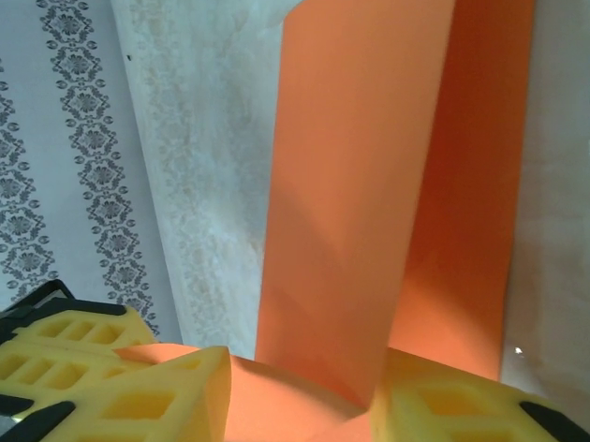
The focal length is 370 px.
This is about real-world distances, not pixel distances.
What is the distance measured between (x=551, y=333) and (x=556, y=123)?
0.144 ft

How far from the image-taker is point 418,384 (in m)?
0.07

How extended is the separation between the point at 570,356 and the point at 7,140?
695 mm

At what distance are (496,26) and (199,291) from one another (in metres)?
0.39

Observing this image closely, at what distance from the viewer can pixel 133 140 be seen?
2.040ft

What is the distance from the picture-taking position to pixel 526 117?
7.4 cm

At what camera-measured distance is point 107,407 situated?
6.4 cm

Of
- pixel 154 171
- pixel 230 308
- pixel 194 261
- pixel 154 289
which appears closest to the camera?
pixel 230 308

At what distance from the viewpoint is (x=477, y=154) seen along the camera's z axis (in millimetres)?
85

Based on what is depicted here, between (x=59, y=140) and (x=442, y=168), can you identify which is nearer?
(x=442, y=168)

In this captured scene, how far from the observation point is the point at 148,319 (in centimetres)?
65.9

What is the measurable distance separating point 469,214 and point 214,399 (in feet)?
0.24

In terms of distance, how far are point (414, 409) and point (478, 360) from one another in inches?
1.75

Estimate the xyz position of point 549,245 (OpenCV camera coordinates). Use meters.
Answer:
(0.052, 0.005, 0.075)

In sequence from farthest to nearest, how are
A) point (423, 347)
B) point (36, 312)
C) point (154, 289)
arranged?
point (154, 289) > point (36, 312) > point (423, 347)

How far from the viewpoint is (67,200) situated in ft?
1.93

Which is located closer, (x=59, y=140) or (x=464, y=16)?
(x=464, y=16)

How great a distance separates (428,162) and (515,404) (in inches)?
2.32

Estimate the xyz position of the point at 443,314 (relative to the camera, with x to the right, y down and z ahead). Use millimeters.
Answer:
(42, 26, 103)

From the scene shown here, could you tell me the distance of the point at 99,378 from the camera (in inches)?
4.52

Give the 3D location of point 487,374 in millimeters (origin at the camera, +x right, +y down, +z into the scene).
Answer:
(50, 39, 94)

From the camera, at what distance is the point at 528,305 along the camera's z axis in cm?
8.1

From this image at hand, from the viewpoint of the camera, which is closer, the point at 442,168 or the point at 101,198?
the point at 442,168
